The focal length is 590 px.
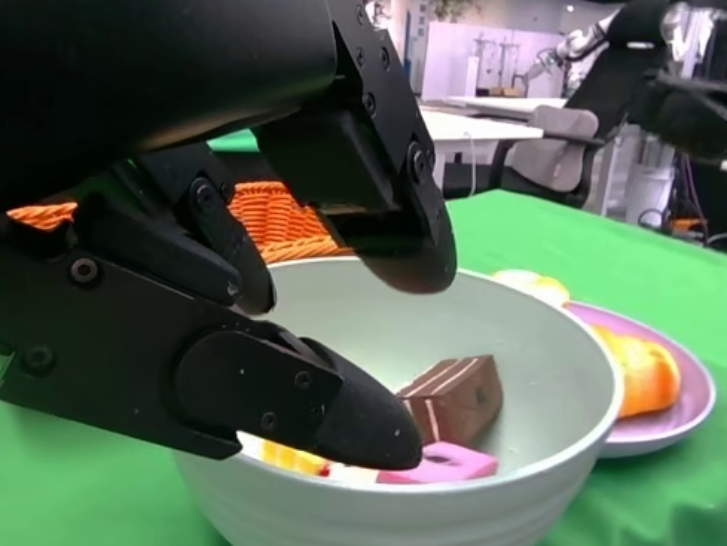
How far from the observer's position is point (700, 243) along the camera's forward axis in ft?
9.015

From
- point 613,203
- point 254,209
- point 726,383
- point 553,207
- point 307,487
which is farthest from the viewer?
point 613,203

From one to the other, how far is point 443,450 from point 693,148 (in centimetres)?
16.9

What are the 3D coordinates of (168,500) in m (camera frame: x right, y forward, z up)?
(-0.096, 0.285, -0.112)

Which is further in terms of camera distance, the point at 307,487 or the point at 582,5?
the point at 582,5

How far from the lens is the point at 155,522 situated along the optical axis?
0.272m

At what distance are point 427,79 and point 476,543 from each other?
6451 mm

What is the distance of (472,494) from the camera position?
0.554 ft

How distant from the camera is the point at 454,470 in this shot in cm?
23.4

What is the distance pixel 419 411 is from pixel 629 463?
140 mm

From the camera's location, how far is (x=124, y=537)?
0.262m

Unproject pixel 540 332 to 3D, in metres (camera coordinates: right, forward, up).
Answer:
(0.092, 0.305, -0.031)

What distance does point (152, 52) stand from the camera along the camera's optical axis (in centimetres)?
6.5

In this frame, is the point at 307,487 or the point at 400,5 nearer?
the point at 307,487

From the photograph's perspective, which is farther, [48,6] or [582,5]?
[582,5]

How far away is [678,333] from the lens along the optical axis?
497mm

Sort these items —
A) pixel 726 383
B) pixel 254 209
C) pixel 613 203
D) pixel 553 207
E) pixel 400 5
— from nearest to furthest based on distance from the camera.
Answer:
pixel 726 383 < pixel 254 209 < pixel 553 207 < pixel 613 203 < pixel 400 5

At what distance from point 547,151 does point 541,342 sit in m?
1.839

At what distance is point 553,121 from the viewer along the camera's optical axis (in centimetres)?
200.7

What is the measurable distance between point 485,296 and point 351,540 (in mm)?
186

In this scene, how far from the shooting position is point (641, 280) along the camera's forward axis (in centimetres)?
61.0

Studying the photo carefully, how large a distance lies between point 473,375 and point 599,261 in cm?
42.4

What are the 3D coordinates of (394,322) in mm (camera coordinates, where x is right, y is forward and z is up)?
(19, 358, -30)
